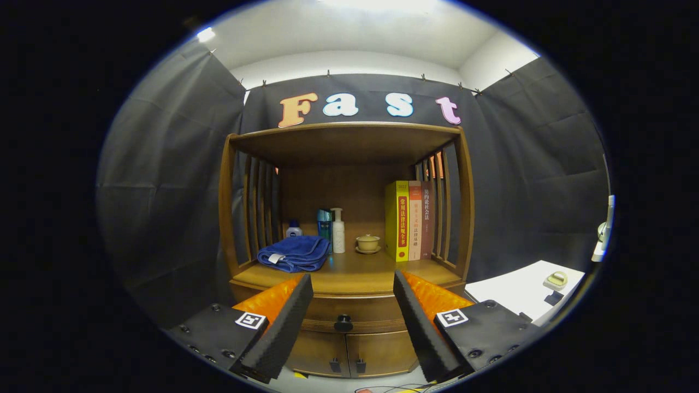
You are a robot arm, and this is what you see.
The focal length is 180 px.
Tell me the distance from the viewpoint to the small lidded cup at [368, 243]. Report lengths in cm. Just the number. 63.4
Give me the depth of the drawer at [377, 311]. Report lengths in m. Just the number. 0.328
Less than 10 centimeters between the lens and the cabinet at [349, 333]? no
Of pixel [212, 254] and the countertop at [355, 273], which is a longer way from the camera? pixel [212, 254]
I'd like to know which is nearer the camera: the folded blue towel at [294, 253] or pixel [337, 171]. folded blue towel at [294, 253]
